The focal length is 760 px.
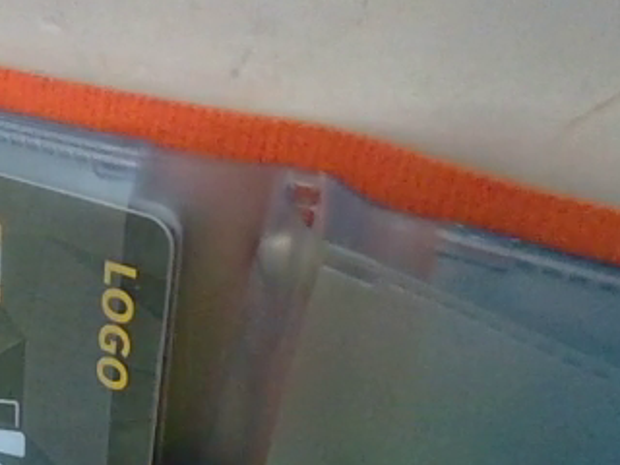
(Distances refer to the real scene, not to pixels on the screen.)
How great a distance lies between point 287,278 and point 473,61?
0.028 m

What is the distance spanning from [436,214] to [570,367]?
0.063 ft

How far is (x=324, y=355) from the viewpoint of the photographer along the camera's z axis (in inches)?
3.24

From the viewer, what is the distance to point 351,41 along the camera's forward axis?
7.7 centimetres

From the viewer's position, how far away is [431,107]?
77 millimetres

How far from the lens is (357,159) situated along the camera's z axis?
79 mm

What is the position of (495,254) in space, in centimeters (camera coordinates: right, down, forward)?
(1.7, 0.2, 7.6)

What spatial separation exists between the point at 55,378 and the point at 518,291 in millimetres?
53

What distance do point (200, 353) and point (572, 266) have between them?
0.129 ft

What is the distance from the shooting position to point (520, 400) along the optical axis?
0.079 m

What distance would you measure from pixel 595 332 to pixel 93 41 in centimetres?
6.1

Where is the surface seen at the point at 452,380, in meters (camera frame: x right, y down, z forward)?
(0.014, 0.015, 0.080)

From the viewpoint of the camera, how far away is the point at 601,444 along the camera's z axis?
7.8 cm

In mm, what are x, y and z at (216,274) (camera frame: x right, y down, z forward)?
(-10, 5, 83)

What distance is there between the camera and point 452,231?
7.7 cm

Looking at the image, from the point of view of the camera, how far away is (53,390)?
0.090 m

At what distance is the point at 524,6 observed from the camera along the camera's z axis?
2.84 inches
